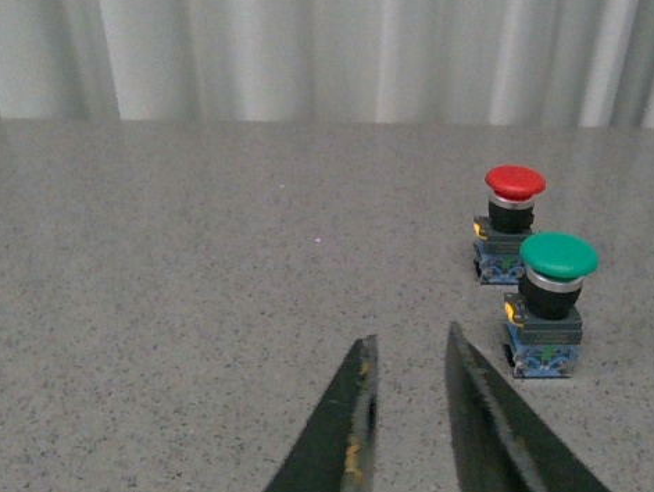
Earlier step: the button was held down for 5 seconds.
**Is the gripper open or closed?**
Open, with a gap between the fingers.

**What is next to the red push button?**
A green push button is next to the red one.

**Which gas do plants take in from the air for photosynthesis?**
Plants take in carbon dioxide for photosynthesis.

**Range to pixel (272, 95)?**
Approx. 67.1 centimeters

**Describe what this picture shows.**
Two push buttons, one red and one green, stand on the right of a speckled grey surface, with a gripper's dark fingers in front and a pale curtain-like backdrop behind.

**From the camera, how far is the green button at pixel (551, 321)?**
Approx. 28.5 centimeters

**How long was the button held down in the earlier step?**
The button was held down for 5 seconds.

